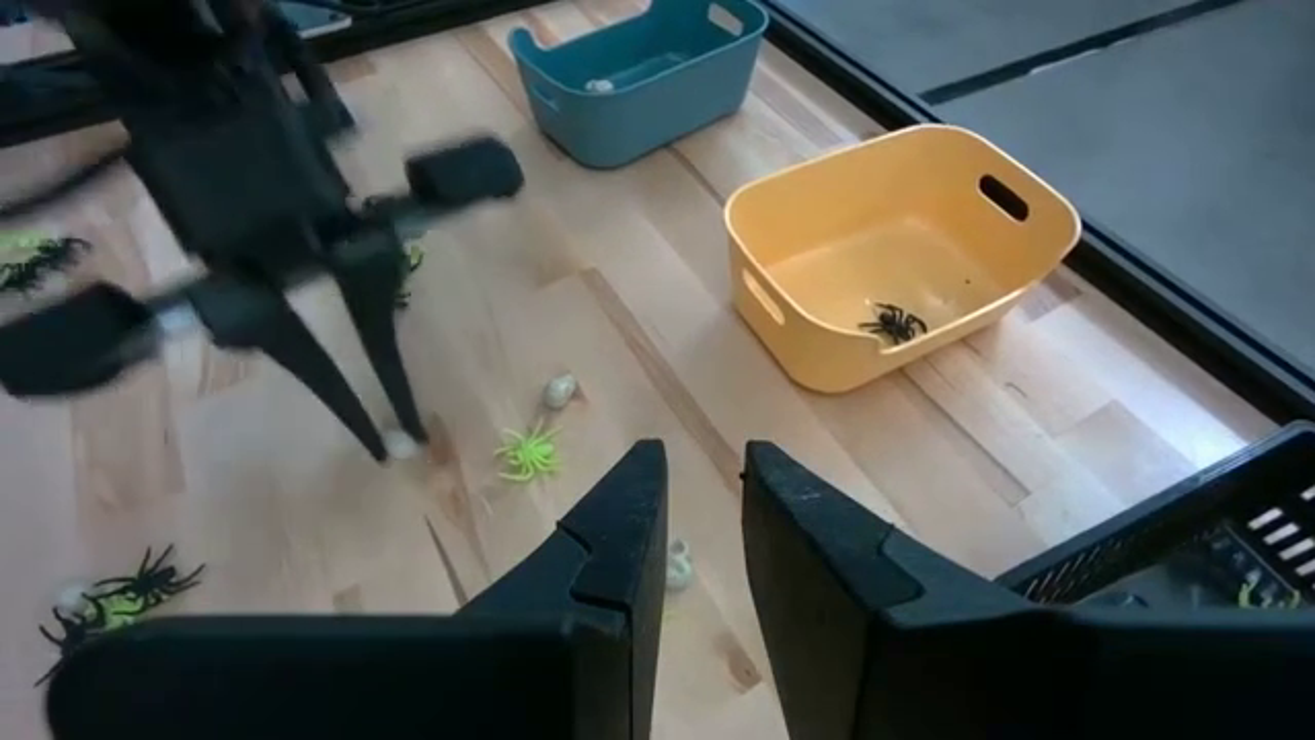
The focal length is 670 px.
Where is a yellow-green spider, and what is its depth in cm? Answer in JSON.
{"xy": [527, 451], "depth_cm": 30.1}
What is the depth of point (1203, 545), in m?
0.27
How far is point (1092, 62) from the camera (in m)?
2.06
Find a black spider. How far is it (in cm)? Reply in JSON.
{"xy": [56, 255], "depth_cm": 37.8}
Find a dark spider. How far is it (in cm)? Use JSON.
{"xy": [892, 319], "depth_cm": 34.0}
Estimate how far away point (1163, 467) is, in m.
0.29
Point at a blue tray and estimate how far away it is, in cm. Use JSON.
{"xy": [642, 109], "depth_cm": 39.2}
